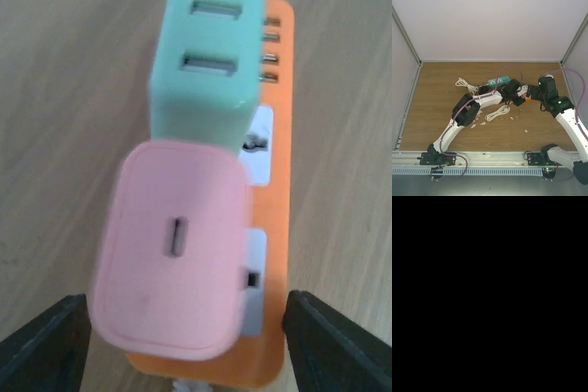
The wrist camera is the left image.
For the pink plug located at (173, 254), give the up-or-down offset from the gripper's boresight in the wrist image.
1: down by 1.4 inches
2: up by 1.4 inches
2
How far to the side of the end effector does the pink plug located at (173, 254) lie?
Left by 0.1 inches.
